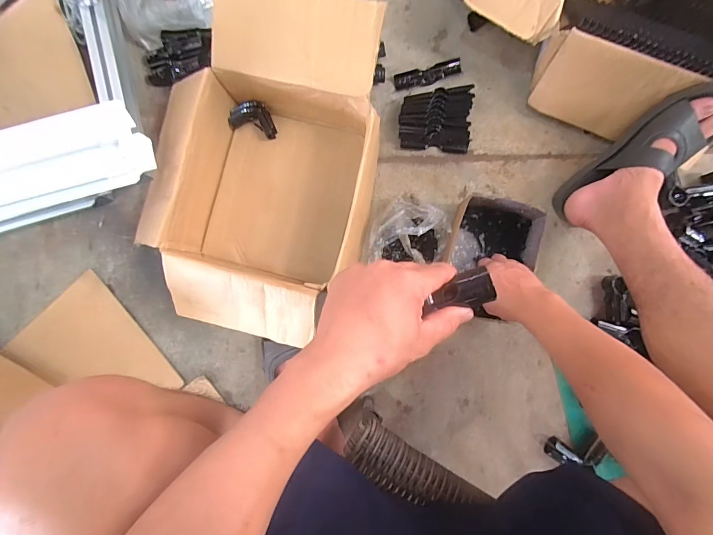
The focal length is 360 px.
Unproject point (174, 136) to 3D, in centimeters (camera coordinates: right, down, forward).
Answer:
(-31.6, -22.7, 62.6)

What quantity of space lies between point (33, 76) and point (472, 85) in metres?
0.840

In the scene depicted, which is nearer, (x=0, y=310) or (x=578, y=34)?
(x=578, y=34)

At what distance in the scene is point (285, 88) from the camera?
2.020 feet

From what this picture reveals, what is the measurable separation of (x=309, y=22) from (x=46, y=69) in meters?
0.525

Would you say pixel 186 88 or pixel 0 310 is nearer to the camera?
pixel 186 88

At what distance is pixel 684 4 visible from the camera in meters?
0.697

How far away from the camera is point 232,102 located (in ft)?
2.272

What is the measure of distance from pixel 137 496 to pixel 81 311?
58.6 centimetres

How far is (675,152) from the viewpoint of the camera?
57.5 centimetres

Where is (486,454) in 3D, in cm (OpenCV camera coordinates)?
(23.9, 34.5, 66.2)

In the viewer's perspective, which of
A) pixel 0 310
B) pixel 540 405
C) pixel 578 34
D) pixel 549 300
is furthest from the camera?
pixel 0 310

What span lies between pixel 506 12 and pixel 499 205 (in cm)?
32.5

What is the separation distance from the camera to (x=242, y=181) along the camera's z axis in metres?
0.708

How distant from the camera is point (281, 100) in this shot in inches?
26.08

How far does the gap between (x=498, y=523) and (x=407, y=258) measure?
41.8 cm

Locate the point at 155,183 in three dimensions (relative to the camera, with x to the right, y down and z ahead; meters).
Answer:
(-0.342, -0.142, 0.612)

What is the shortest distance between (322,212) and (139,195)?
38.2cm

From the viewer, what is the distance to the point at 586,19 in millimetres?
681

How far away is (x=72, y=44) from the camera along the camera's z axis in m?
0.661

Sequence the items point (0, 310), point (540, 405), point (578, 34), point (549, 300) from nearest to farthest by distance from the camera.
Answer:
1. point (549, 300)
2. point (578, 34)
3. point (540, 405)
4. point (0, 310)

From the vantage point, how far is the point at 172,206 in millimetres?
583
